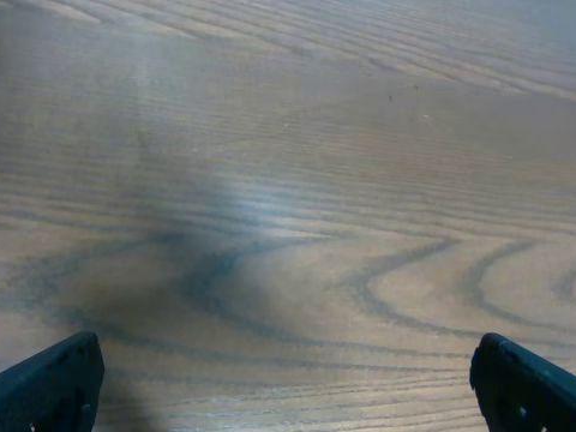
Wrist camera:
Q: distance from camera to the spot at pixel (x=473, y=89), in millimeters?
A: 411 mm
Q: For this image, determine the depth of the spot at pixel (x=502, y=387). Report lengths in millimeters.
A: 82 mm
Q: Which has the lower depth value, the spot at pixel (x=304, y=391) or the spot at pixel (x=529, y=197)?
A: The spot at pixel (x=304, y=391)
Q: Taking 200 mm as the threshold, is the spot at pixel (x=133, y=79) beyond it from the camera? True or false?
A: True
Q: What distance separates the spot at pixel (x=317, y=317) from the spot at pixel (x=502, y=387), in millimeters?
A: 178 mm
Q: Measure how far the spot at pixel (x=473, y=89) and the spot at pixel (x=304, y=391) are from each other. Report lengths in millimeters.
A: 352 mm
